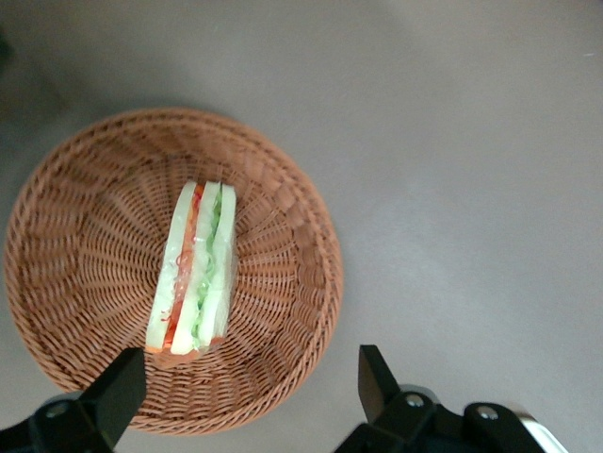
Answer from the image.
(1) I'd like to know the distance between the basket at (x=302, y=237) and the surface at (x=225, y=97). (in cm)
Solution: 15.1 centimetres
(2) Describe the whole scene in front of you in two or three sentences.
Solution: A round woven basket sits on a plain grey surface, with a wrapped sandwich lying inside it. My two dark gripper fingers reach in from the bottom edge of the view. The right side of the surface is empty.
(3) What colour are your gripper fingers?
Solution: My gripper fingers are black.
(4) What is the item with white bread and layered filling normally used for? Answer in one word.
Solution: Eating
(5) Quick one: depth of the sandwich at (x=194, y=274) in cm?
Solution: 26.8 centimetres
